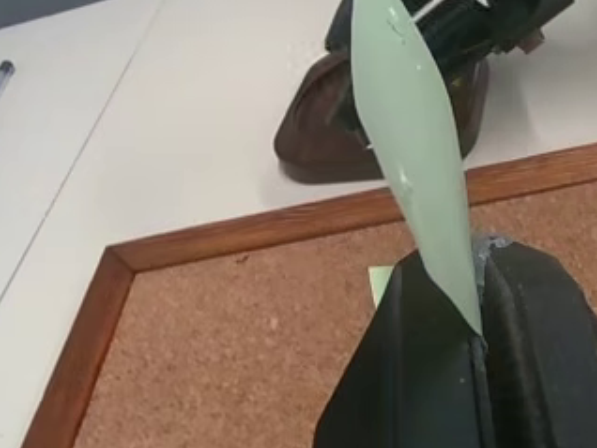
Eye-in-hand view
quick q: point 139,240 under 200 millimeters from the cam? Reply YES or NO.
NO.
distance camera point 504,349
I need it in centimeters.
7.0 centimeters.
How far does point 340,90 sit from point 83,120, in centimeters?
17.5 centimeters.
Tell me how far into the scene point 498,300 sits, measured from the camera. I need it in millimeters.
75 millimeters.
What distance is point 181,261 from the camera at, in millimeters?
288 millimeters.
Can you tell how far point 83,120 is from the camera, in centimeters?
44.1 centimeters.
